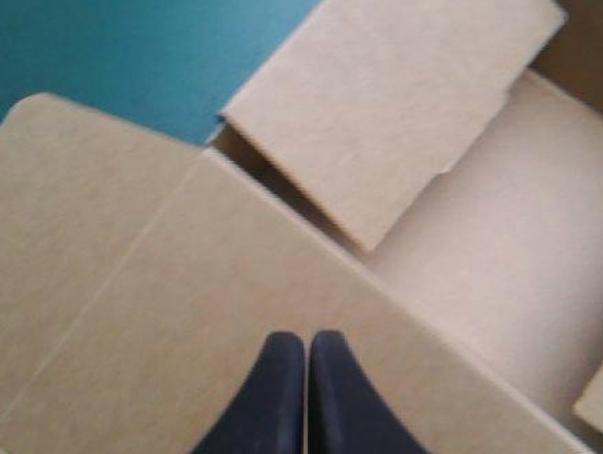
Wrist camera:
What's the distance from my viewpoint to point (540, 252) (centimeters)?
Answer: It's roughly 40.1 centimetres from the lens.
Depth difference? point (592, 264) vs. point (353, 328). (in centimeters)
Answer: Point (592, 264) sits 12.9 centimetres further back.
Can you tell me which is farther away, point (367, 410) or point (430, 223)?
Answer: It's point (430, 223).
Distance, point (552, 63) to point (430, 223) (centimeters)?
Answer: They're about 12.9 centimetres apart.
